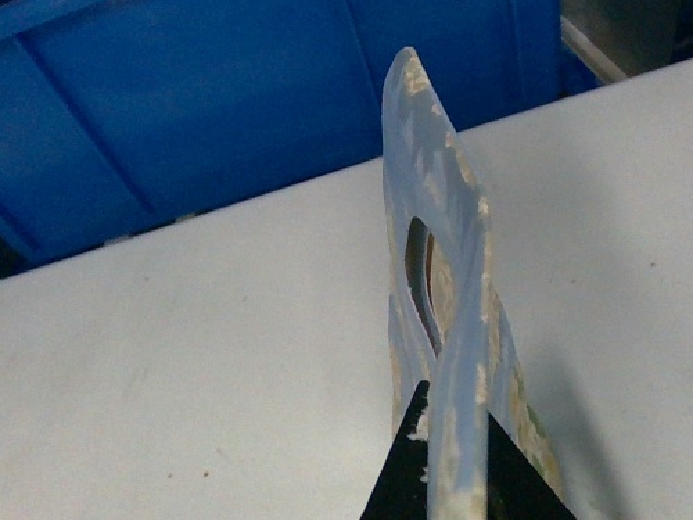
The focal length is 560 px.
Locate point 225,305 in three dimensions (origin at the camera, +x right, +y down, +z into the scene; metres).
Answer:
(-0.067, 0.026, 0.318)

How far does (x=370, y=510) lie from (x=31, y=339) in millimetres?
344

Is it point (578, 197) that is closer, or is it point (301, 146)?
point (578, 197)

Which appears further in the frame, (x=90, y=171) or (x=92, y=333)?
(x=90, y=171)

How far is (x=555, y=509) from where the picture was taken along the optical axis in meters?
0.067

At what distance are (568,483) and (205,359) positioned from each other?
0.187 metres

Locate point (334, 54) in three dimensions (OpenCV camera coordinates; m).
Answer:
(-0.007, -0.128, 0.355)

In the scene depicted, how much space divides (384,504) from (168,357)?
26.1cm

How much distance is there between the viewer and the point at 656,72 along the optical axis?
1.047 feet

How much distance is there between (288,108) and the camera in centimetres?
38.0

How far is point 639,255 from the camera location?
251 millimetres

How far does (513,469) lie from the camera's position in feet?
0.239

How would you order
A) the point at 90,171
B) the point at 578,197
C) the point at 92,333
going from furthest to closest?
the point at 90,171 → the point at 92,333 → the point at 578,197

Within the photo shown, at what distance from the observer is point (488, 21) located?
346 mm

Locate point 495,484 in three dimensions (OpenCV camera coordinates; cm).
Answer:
(1.9, 2.9, 7.0)

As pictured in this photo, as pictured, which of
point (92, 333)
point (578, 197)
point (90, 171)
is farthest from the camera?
point (90, 171)

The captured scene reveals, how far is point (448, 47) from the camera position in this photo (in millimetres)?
355

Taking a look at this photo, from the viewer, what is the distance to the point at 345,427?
9.66 inches

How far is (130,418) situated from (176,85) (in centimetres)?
20.6

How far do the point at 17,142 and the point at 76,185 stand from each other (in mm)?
44

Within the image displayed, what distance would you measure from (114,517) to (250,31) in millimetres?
273

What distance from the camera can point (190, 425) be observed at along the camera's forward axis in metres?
0.275

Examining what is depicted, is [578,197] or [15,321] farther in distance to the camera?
[15,321]
